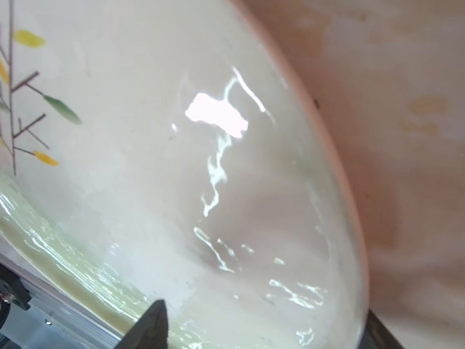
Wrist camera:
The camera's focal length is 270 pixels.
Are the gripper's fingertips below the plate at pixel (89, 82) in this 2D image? yes
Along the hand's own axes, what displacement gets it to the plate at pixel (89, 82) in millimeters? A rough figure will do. 43 mm to the left, 73 mm up, 9 mm forward
